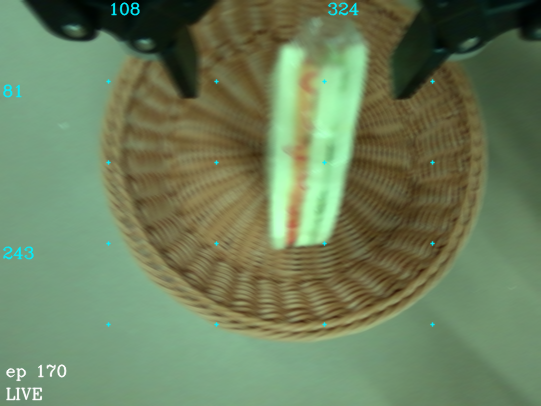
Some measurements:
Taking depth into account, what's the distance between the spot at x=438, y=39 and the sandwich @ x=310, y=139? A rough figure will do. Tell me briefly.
It comes to 100 millimeters.
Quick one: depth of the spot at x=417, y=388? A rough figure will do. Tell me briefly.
Depth: 279 millimeters.
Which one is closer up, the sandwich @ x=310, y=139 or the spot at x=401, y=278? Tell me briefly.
Should be the sandwich @ x=310, y=139.
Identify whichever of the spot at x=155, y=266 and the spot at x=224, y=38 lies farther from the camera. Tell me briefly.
The spot at x=224, y=38 lies farther out.
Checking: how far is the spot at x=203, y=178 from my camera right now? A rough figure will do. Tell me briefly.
281 millimeters, roughly.
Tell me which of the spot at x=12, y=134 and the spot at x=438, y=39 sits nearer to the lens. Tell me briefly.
Pretty sure it's the spot at x=438, y=39.
